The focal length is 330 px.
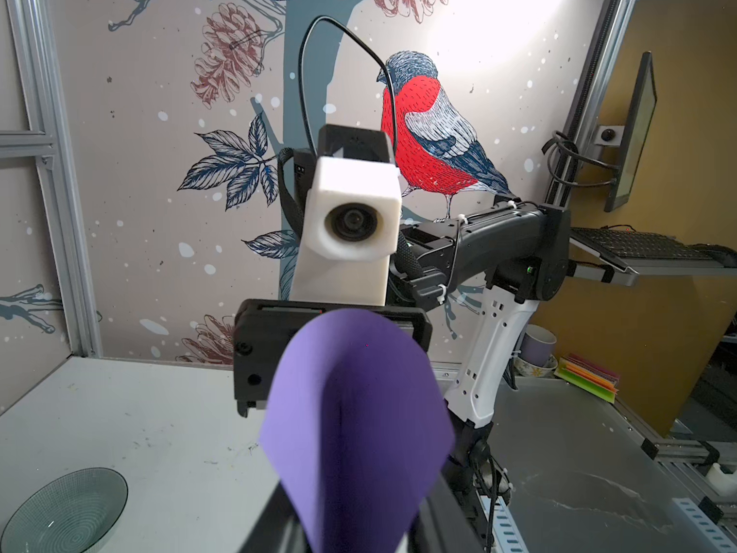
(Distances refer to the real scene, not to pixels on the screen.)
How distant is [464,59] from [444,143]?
146 mm

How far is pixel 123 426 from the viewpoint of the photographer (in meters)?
0.575

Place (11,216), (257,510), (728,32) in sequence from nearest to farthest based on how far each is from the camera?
(257,510), (11,216), (728,32)

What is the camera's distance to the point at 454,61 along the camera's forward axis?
2.067ft

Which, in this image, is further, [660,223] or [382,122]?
[660,223]

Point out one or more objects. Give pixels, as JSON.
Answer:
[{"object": "clear grey ribbed glass bowl", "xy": [64, 515]}]

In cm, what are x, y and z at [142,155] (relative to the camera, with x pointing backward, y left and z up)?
(-63.6, 44.6, 22.4)

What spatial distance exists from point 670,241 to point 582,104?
0.357 m

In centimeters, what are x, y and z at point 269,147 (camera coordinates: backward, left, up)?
(-65.3, 20.0, 24.3)

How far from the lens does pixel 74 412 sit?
23.08 inches

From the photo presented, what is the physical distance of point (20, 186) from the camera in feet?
1.945

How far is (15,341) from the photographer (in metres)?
0.621

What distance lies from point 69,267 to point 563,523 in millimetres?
1032

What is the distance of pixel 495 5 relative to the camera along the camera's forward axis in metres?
0.602

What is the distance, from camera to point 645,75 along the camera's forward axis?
490 millimetres

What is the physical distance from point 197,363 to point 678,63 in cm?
127.6

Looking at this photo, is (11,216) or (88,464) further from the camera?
(11,216)

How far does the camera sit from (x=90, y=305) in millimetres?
733
